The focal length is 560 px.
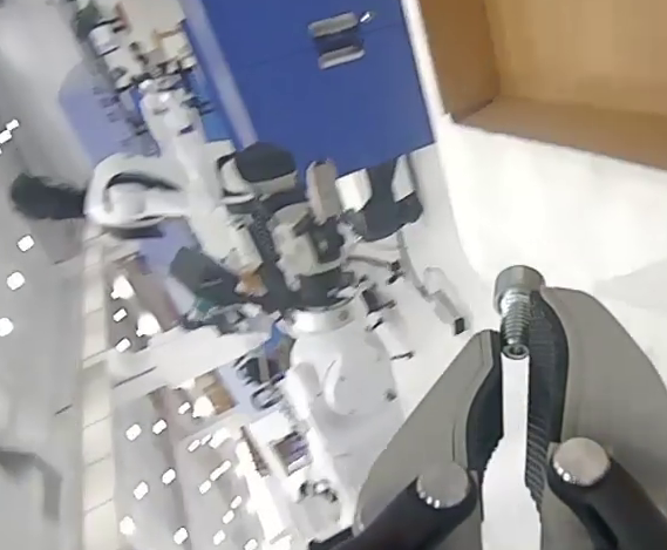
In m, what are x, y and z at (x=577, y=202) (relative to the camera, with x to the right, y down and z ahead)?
(0.231, -0.072, 0.500)

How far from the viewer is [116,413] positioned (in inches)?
241.77

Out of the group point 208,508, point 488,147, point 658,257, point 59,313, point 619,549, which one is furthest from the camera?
point 59,313

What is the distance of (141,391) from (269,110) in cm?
531.4

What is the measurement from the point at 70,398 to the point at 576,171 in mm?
6977

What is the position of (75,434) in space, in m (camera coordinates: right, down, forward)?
(-2.494, 1.597, 6.282)

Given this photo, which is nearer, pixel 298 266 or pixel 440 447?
pixel 440 447

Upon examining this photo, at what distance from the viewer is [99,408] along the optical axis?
629.8 cm

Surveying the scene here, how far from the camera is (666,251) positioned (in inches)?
16.22

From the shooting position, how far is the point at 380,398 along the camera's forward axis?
2.011 feet

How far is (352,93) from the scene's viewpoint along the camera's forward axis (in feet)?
4.573

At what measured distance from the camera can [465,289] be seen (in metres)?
2.433

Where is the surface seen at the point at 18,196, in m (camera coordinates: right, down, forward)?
(-1.037, -0.262, 2.253)

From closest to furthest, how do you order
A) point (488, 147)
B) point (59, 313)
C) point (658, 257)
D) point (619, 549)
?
1. point (619, 549)
2. point (658, 257)
3. point (488, 147)
4. point (59, 313)

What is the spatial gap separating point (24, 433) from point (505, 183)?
6.330m

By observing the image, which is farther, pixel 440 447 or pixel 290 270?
pixel 290 270

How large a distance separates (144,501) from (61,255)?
3416 millimetres

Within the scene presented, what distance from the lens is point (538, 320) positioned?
4.54 inches

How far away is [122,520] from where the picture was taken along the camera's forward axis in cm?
557.4

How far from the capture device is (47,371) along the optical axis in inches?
265.01

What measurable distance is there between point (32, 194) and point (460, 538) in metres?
2.383

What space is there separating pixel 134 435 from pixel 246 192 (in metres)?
5.982

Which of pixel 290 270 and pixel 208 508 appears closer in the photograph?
pixel 290 270
